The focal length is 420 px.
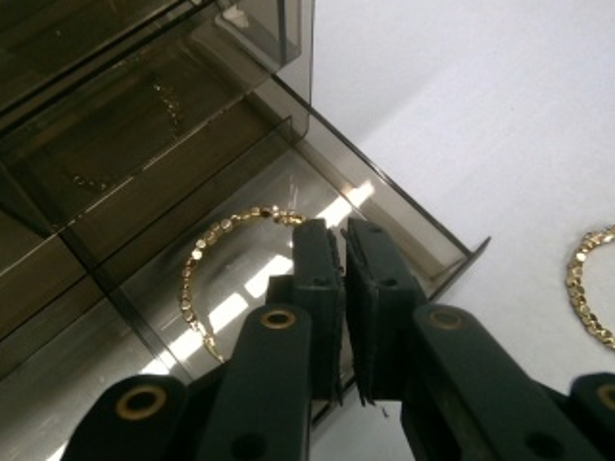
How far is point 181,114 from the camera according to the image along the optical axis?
0.097 m

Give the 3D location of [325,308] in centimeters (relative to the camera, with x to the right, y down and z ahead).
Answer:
(0.3, 1.5, 8.1)

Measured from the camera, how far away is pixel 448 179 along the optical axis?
0.146 m

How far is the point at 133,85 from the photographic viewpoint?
81 millimetres

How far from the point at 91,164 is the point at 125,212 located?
22mm

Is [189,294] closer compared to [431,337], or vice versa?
[431,337]

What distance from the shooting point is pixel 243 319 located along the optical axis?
0.399 feet

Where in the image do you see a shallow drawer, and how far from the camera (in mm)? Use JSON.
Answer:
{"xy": [406, 206], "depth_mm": 141}

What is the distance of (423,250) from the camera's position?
0.135 m

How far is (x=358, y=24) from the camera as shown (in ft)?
0.563

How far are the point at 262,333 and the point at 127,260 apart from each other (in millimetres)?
70

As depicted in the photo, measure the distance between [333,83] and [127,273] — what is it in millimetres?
101

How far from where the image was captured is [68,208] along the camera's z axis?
9.0 cm

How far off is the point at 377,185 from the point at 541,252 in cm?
5.7

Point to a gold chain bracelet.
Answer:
[208,264]

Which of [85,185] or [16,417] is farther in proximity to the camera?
[16,417]

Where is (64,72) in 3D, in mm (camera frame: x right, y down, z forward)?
(-41, -27, 68)

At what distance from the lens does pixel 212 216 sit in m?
0.137

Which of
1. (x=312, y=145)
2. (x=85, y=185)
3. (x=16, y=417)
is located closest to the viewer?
(x=85, y=185)
